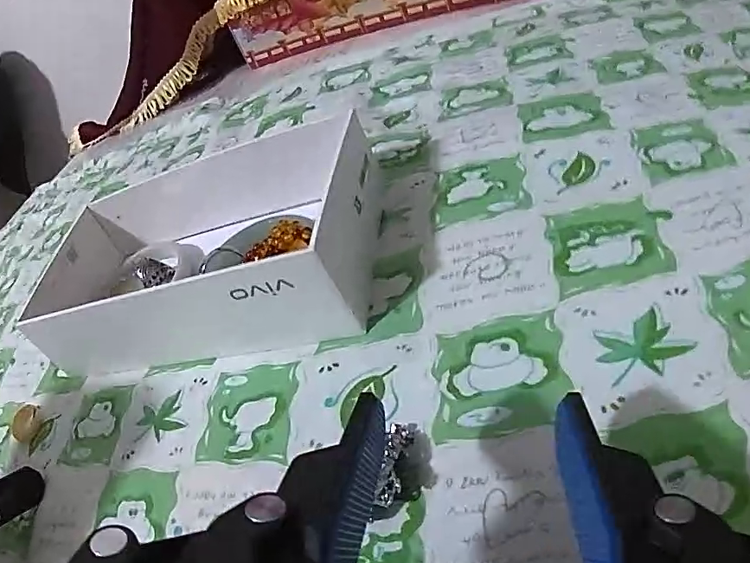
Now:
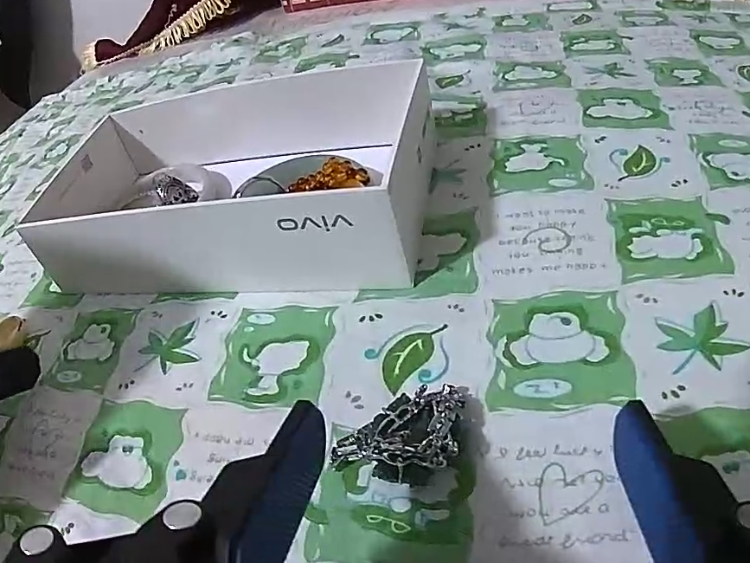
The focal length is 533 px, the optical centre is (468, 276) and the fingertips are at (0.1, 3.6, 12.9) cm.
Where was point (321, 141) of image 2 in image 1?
[277, 202]
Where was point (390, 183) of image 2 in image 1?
[317, 243]
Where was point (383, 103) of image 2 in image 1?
[322, 158]
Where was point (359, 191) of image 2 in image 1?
[297, 254]
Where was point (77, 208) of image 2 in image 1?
[69, 298]
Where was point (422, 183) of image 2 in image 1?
[367, 230]
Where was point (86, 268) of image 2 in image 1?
[83, 353]
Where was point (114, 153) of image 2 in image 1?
[98, 241]
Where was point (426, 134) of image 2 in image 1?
[366, 181]
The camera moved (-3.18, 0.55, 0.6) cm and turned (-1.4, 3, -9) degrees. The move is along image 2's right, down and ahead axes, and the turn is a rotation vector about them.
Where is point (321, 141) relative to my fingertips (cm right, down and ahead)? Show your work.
Match in image 1: (277, 202)
Lens distortion: small
Corrected for the turn = (277, 202) rotated by (1.4, -3, 9) degrees = (260, 155)
Shift in x = 260 - 321 = -61 px
Pixels from centre = 260 - 468 = -208 px
Depth = (focal length * move right - pixels from centre * move ahead) / shift = (533 * (-3.18) - (-208) * 0.6) / (-61) = (-1694.94 - (-124.8)) / (-61) = -1570.14 / (-61) = 25.7 cm
Right of the camera: about -7.4 cm
Down from the camera: about -6.8 cm
From the fingertips = (right, down, depth) - fingertips = (-7.4, -6.8, 25.7) - (0.1, 3.6, 12.9) = (-7.5, -10.4, 12.8) cm
Between the fingers? no
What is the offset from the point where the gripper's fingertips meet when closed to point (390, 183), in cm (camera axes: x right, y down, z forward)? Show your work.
Match in image 1: (317, 243)
Lens distortion: small
Corrected for the turn = (317, 243) rotated by (1.4, -3, 9) degrees = (294, 203)
Shift in x = 294 - 390 = -96 px
Pixels from centre = 294 - 468 = -174 px
Depth = (focal length * move right - pixels from centre * move ahead) / shift = (533 * (-3.18) - (-174) * 0.6) / (-96) = (-1694.94 - (-104.4)) / (-96) = -1590.54 / (-96) = 16.6 cm
Right of the camera = (x - centre x) * depth / focal length = (390 - 468) * 16.6 / 533 = -2.4 cm
Down from the camera = (y - centre y) * depth / focal length = (183 - 276) * 16.6 / 533 = -2.9 cm
From the fingertips = (right, down, depth) - fingertips = (-2.4, -2.9, 16.6) - (0.1, 3.6, 12.9) = (-2.5, -6.5, 3.7) cm
Between the fingers? no
